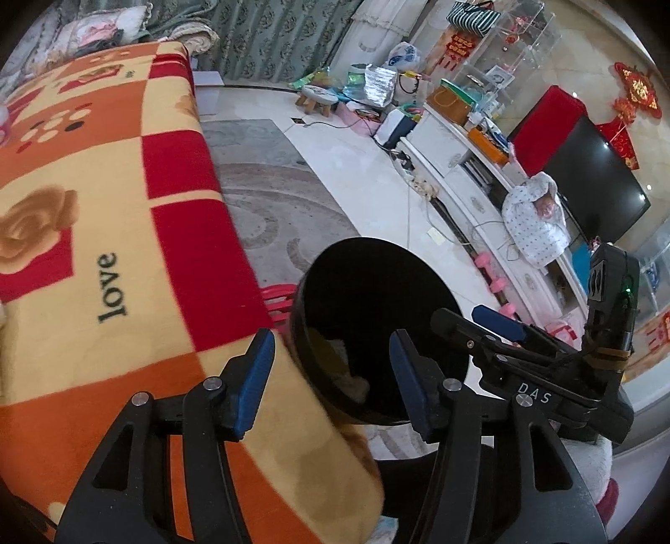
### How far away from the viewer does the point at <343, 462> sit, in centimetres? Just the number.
14.0

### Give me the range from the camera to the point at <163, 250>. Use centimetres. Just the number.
16.4

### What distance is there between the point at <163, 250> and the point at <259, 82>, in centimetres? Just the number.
212.0

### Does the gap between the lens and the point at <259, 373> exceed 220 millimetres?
no

